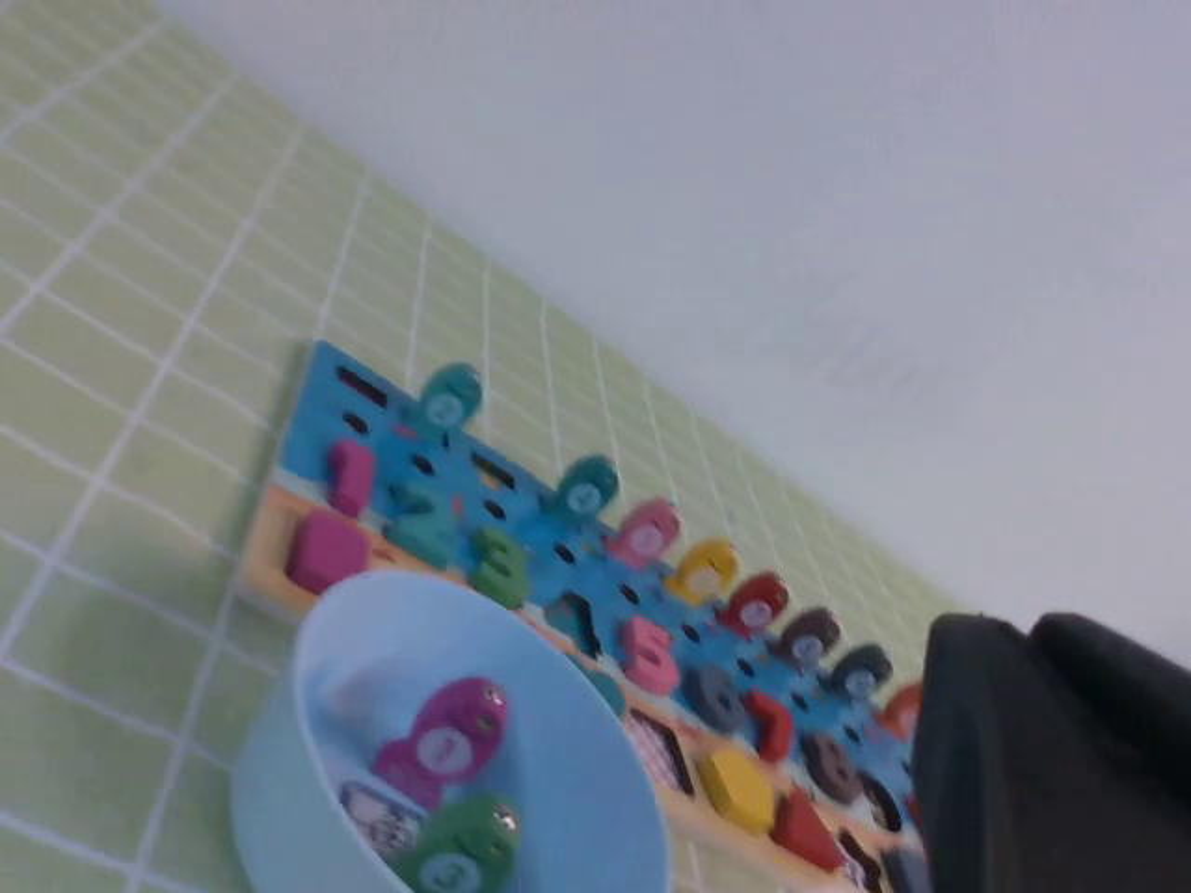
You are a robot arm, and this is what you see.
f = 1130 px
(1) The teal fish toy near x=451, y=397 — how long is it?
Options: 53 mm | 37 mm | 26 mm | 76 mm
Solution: 37 mm
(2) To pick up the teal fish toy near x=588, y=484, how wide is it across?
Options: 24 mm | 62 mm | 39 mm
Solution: 24 mm
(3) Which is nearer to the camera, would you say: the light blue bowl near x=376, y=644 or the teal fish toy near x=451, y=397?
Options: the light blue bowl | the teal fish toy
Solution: the light blue bowl
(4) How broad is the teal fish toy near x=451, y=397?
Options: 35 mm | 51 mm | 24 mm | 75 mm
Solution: 24 mm
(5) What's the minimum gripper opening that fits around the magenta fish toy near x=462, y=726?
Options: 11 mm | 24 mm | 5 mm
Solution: 24 mm
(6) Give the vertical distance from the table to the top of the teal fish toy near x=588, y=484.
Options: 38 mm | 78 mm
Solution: 38 mm
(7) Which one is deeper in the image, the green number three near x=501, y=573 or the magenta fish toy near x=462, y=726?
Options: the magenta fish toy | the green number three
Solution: the green number three
